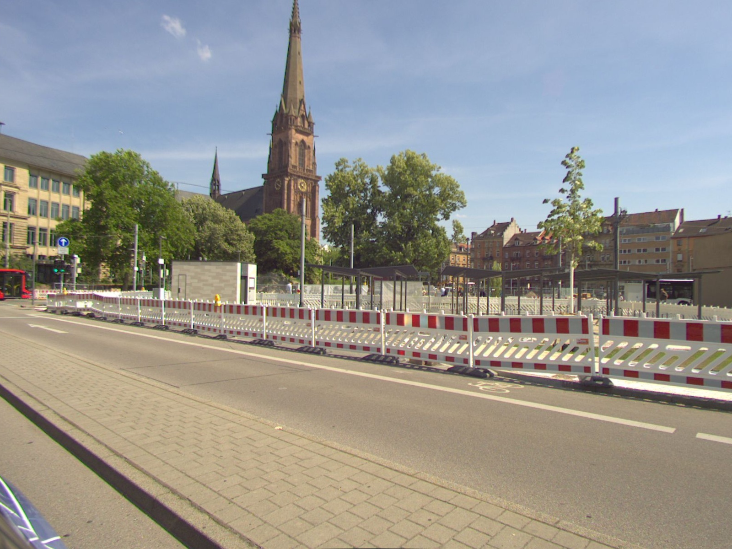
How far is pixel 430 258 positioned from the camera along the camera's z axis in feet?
197

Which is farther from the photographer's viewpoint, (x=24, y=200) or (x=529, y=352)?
(x=24, y=200)

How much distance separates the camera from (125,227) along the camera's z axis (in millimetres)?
68929

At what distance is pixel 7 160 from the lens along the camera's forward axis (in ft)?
224

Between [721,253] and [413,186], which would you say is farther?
[413,186]

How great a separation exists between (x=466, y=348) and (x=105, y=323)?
1613 cm

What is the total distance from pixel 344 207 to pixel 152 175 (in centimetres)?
3003

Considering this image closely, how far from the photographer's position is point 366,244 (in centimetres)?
6101

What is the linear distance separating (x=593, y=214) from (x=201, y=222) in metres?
71.8

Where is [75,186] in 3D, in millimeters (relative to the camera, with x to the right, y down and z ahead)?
(-41986, -12385, 66893)

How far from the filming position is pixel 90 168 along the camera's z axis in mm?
67330

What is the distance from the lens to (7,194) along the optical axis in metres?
68.5

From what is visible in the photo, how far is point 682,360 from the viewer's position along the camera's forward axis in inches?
498

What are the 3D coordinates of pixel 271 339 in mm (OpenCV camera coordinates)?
(-2559, 1738, 12564)

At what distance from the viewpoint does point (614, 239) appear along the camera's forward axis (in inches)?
1058

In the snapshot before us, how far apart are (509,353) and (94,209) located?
72.5 m

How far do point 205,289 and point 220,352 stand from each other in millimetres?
14425

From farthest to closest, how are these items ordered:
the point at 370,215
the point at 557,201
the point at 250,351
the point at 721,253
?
the point at 370,215 > the point at 721,253 > the point at 557,201 > the point at 250,351

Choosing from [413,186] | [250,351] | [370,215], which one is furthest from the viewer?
[370,215]

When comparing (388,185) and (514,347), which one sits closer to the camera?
(514,347)

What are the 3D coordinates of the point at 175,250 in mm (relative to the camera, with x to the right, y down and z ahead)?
(-27935, -3388, 67869)

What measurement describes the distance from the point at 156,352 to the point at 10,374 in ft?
12.4

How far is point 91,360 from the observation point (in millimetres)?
9070
